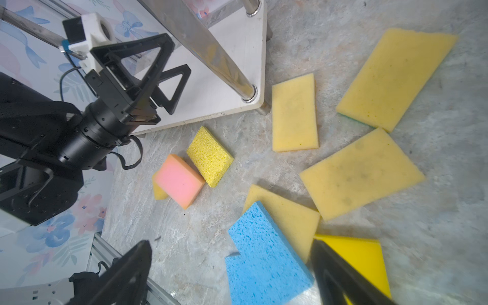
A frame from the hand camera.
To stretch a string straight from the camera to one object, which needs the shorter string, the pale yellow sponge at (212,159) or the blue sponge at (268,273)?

The blue sponge.

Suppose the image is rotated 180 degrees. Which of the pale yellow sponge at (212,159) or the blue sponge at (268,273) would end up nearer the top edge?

The blue sponge.

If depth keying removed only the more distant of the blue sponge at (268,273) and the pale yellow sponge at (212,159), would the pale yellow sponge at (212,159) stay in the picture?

No.

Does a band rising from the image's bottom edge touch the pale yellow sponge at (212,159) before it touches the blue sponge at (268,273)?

No.

